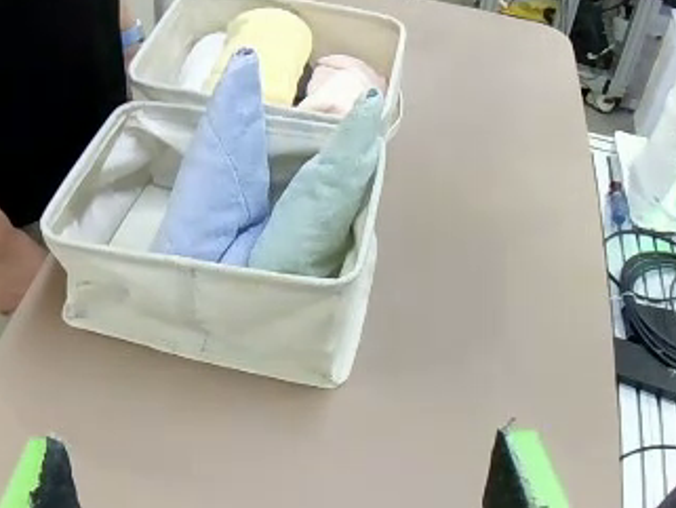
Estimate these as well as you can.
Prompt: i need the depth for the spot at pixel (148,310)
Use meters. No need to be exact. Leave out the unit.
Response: 0.66

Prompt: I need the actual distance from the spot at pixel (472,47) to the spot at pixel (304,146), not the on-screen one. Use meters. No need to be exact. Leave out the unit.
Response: 0.51

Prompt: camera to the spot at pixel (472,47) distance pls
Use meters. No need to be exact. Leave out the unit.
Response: 1.15

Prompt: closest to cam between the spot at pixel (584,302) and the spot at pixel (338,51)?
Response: spot at pixel (584,302)

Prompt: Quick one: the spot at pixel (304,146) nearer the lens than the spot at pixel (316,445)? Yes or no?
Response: no

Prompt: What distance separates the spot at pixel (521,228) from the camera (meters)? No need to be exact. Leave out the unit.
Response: 0.87

